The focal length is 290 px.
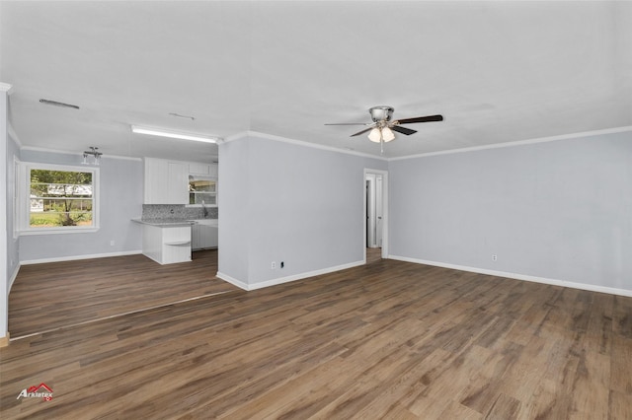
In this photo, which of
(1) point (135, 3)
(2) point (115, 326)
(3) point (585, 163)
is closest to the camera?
(1) point (135, 3)

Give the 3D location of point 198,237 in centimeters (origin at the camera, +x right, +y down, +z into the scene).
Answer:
(-330, 77, 812)

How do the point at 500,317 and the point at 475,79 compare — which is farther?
the point at 500,317

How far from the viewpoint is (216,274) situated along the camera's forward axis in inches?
209

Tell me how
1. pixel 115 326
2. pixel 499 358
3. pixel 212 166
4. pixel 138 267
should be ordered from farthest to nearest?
pixel 212 166 > pixel 138 267 > pixel 115 326 > pixel 499 358

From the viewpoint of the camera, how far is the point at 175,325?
3.15m

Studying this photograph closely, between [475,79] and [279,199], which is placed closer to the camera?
[475,79]

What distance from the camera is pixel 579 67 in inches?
90.6

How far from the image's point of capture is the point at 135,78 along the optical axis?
254cm

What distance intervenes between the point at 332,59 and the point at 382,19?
1.82 feet

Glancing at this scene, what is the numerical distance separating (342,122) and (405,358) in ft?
9.40

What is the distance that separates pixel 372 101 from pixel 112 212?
6944 millimetres

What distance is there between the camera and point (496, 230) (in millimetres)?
5363

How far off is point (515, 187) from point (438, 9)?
181 inches

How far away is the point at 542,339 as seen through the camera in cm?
287

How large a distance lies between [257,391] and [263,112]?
288cm

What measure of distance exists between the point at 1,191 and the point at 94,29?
6.56 feet

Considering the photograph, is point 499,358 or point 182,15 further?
point 499,358

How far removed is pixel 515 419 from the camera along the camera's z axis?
5.93 ft

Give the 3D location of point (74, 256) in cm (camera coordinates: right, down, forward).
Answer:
(-548, 106, 654)

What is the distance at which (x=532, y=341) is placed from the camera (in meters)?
2.83

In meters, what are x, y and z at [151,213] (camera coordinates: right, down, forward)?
(-4.37, 0.09, 7.65)

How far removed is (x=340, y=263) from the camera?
577 cm
